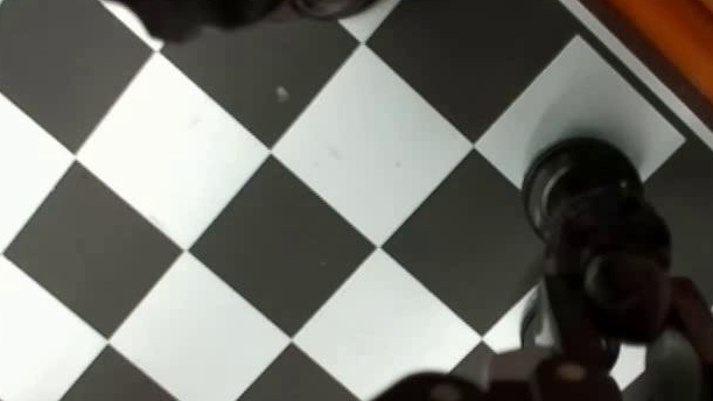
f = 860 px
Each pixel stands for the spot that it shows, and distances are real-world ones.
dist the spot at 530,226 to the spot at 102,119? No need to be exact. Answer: Around 12 cm.
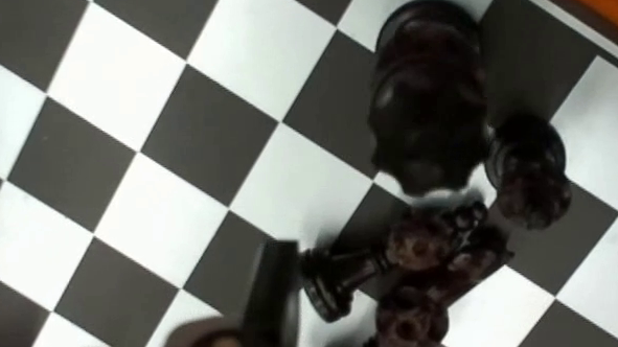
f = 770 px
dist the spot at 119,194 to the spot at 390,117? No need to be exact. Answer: Around 16 cm.
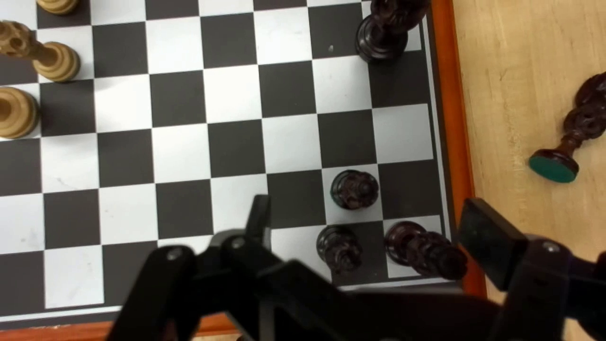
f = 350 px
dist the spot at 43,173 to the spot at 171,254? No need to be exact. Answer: Around 21 cm.
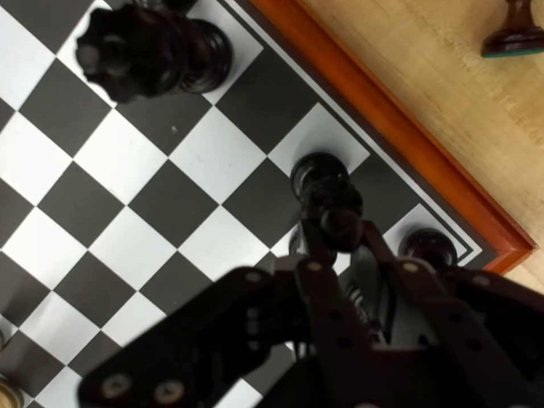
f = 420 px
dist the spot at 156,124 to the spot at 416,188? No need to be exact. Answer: Around 15 cm.
